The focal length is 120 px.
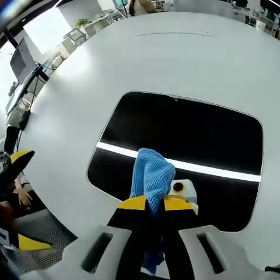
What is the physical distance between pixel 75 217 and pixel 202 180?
0.646 feet

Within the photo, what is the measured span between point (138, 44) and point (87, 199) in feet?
1.35

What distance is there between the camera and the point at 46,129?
259 millimetres

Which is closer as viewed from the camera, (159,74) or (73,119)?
(159,74)

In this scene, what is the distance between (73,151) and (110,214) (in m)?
0.12

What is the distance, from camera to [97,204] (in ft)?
0.49

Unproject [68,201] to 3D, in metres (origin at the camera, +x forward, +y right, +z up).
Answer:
(0.164, -0.124, -0.102)

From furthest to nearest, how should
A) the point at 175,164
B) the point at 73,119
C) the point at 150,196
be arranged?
the point at 73,119 → the point at 175,164 → the point at 150,196

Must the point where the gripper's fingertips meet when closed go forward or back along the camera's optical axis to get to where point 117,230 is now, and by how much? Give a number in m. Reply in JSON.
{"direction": "back", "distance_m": 0.069}

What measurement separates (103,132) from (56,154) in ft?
0.41

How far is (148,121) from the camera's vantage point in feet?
0.56

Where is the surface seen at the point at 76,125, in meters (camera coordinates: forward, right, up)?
(0.219, -0.125, 0.028)

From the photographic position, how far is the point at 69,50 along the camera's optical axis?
2611 millimetres

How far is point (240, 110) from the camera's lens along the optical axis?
0.447 ft

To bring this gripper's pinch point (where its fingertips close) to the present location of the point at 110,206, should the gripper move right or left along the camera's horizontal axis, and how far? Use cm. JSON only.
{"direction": "left", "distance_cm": 6.0}

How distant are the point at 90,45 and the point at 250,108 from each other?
2.328ft

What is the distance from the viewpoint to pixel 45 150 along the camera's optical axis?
0.23 meters

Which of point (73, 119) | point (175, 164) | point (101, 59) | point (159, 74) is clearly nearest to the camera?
point (175, 164)

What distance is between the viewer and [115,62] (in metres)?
0.28

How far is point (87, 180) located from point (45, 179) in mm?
133

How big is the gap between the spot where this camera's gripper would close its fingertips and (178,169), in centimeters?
3.5

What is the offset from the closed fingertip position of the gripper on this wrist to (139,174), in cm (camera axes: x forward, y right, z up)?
(0.1, -2.1, 2.1)

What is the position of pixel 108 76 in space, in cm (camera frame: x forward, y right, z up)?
(25.5, -7.7, 15.0)

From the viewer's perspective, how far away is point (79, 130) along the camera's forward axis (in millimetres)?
210

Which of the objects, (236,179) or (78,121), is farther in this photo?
(78,121)

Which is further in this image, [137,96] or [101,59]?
[101,59]

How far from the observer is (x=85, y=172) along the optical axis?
17.3 centimetres
